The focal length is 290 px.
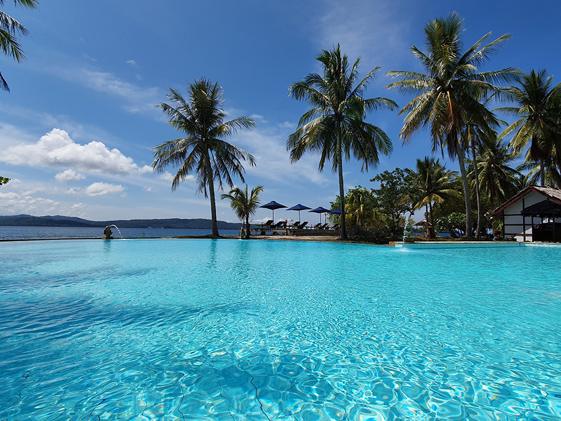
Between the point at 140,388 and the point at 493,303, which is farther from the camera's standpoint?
the point at 493,303

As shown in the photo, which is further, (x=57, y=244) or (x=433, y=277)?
(x=57, y=244)

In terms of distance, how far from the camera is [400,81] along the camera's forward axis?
1751 cm

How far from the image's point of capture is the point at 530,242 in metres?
15.7

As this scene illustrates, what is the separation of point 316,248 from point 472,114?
464 inches

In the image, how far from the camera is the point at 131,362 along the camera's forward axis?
266cm

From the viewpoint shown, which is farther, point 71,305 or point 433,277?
point 433,277

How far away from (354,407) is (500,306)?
3.63 meters

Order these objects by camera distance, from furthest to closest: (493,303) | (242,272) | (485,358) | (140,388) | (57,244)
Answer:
1. (57,244)
2. (242,272)
3. (493,303)
4. (485,358)
5. (140,388)

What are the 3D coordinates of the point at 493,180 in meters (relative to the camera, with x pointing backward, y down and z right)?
(-24.83, -2.66, 18.90)

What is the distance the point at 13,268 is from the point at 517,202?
2532 centimetres

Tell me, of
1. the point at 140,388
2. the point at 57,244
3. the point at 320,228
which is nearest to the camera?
the point at 140,388

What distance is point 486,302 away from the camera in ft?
14.6

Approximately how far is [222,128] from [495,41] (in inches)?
671

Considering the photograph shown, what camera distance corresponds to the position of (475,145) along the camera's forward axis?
21.8 m

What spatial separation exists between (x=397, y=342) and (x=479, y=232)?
20.5 meters

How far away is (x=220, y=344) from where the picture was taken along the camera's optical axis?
10.0ft

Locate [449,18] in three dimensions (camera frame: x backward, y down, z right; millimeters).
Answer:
(-16454, -11169, 9870)

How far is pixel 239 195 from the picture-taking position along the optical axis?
22.0 meters

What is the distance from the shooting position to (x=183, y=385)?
2.27 meters

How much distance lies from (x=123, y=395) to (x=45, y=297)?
3.95 metres

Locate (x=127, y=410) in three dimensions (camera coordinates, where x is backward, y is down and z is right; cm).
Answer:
(-197, 136, -104)

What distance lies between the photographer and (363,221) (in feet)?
75.6
